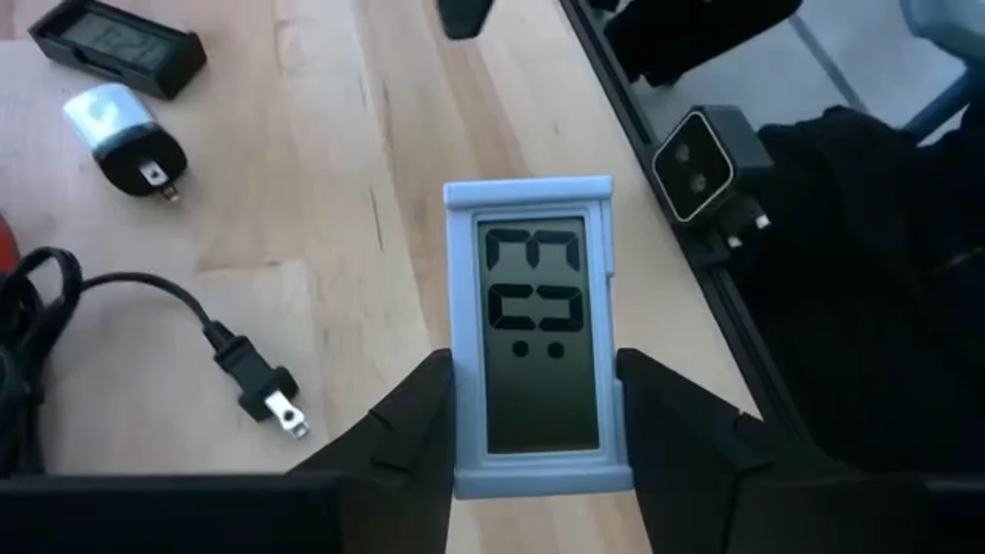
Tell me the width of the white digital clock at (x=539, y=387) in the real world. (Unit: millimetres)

around 31 mm

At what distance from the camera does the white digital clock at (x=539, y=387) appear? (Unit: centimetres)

around 9.6 cm

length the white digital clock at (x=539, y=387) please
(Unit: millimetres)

around 59 mm

